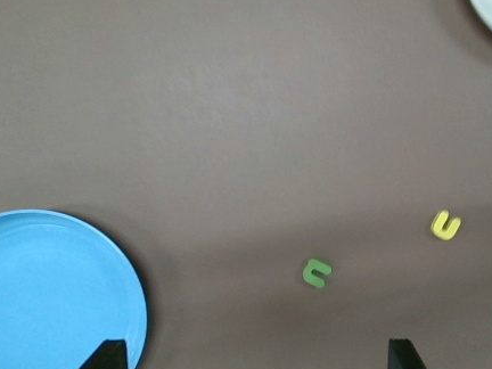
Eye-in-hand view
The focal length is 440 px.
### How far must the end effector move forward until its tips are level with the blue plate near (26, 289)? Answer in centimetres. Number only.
23.5

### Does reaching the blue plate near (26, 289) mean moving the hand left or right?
left

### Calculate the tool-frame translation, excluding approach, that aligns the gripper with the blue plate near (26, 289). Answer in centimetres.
left 23.0, down 5.9

